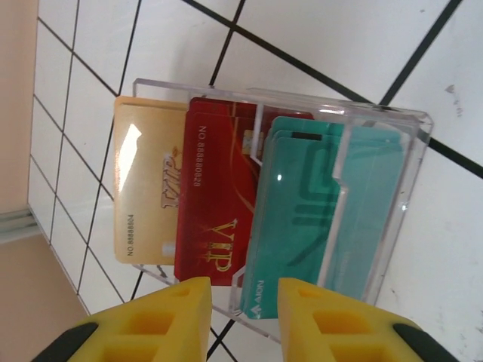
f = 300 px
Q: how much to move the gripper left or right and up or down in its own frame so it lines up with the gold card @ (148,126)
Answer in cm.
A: Move the gripper 4.5cm to the left and 3.4cm up.
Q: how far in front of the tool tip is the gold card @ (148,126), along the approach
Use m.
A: Around 0.067m forward.
